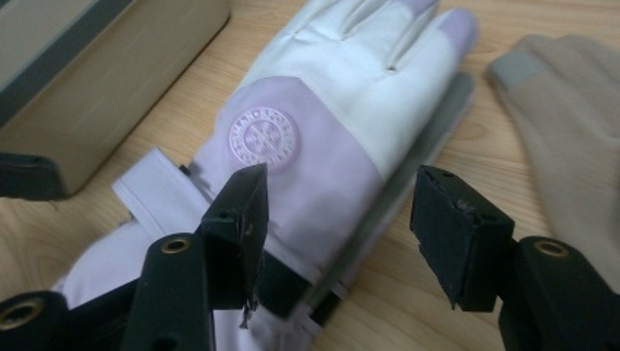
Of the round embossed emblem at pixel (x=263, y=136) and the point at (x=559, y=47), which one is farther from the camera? point at (x=559, y=47)
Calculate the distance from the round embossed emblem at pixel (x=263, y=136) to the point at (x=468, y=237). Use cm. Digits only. 7.5
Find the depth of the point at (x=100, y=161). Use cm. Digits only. 26.7
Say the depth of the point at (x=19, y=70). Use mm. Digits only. 202
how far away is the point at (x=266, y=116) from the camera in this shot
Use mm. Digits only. 117
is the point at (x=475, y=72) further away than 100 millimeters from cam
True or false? True
